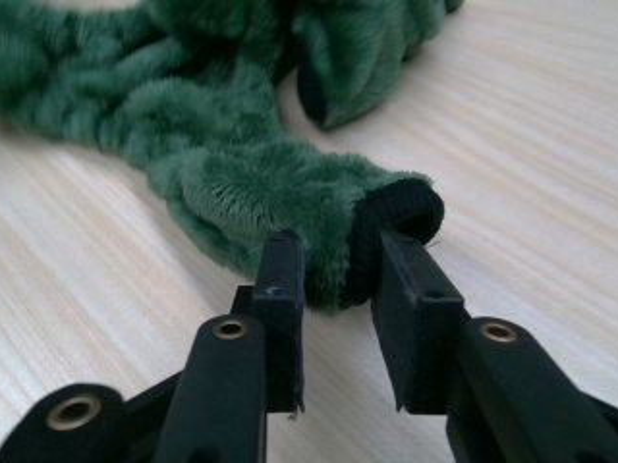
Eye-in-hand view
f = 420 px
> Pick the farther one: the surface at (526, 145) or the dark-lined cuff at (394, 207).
The surface at (526, 145)
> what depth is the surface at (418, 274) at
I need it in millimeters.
78 millimeters
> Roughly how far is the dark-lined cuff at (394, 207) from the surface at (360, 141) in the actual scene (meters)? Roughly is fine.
0.09 meters
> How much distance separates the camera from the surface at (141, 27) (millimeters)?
179 millimeters
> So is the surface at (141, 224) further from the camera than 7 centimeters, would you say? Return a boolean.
True
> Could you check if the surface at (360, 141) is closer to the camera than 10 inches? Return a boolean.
True
